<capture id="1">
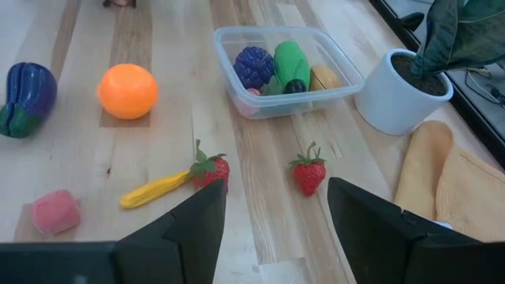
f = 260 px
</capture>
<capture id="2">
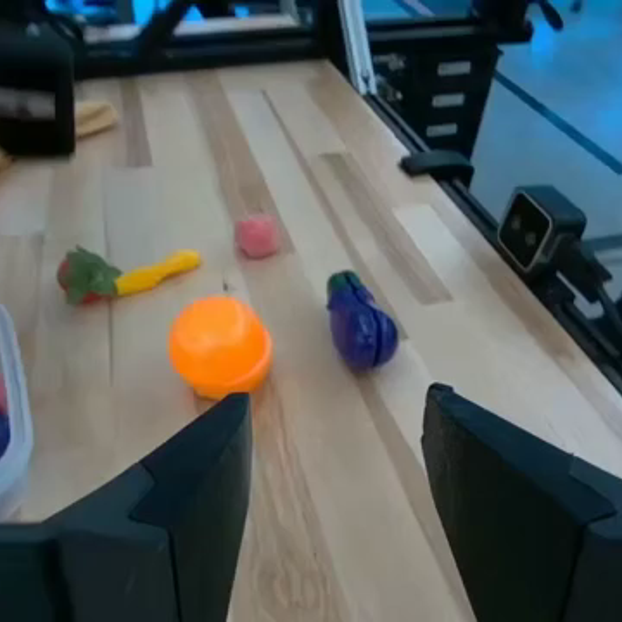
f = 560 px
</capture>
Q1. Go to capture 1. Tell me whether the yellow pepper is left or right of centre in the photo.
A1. Left.

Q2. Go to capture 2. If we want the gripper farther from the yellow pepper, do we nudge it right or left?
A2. Right.

